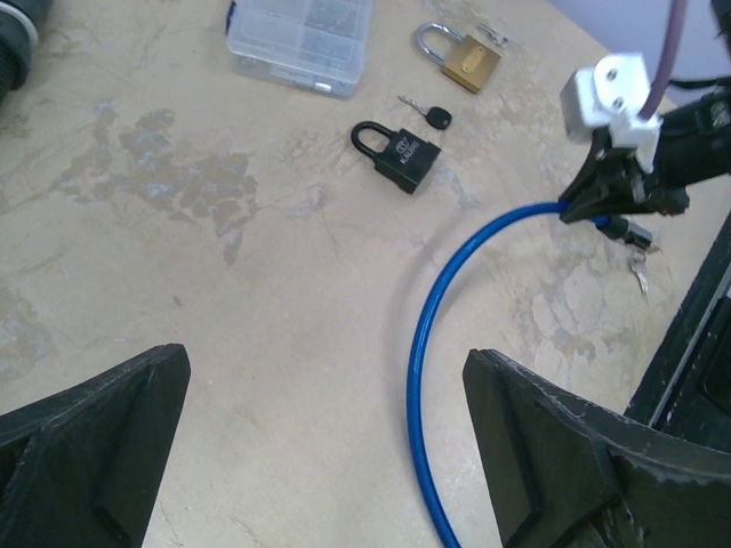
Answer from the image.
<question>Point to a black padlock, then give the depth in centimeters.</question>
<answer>(399,154), 48.9 centimetres</answer>
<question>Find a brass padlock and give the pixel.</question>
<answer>(472,58)</answer>
